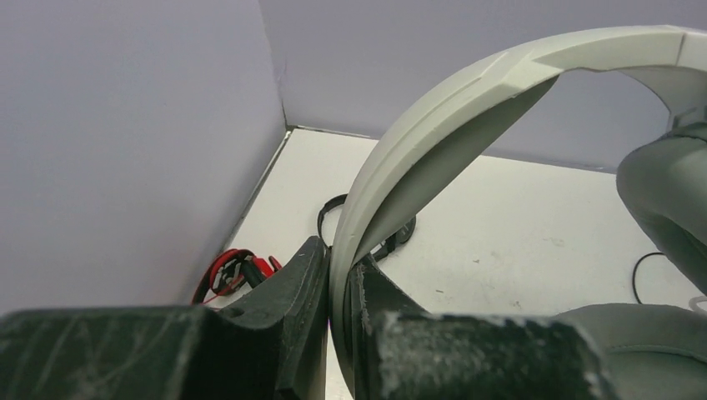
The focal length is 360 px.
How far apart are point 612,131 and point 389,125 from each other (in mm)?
439

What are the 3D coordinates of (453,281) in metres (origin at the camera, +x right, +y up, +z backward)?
(0.174, -0.131, -0.615)

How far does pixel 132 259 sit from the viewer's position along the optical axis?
0.501 meters

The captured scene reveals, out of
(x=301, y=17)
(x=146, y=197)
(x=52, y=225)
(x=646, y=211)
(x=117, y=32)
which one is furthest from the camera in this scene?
(x=301, y=17)

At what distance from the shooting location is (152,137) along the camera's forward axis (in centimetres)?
49.5

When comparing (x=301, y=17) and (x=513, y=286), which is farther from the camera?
(x=301, y=17)

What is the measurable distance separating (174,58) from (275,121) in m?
0.351

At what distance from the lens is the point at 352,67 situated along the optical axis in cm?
73.6

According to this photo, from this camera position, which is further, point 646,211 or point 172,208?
point 172,208

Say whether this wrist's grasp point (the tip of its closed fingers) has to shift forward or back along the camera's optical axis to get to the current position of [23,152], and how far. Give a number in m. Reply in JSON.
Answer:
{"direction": "forward", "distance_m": 0.193}

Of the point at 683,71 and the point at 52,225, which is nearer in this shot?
the point at 683,71

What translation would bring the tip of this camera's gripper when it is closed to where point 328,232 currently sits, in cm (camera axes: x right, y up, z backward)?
(-4.0, -3.6, -54.2)

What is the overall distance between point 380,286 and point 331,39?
0.697 metres

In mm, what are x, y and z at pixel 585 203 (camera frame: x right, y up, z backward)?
(462, 2, -705)

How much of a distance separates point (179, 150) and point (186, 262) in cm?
19.7

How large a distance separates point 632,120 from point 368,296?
0.791 meters

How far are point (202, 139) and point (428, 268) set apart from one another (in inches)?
17.46

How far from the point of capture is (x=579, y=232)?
66.3cm

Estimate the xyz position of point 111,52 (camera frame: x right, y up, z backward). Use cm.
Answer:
(-27.6, 17.4, -41.0)

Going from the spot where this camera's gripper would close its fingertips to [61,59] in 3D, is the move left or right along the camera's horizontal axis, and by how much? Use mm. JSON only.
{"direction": "left", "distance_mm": 287}

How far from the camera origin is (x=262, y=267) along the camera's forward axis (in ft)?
1.833

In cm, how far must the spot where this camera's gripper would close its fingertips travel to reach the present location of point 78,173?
39.3

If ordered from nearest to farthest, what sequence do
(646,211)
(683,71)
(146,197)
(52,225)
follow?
(683,71) → (646,211) → (52,225) → (146,197)

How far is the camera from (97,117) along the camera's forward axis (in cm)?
40.8

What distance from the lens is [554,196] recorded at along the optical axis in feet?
2.365

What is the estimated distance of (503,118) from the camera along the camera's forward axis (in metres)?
0.099

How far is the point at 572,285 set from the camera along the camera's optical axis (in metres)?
0.599
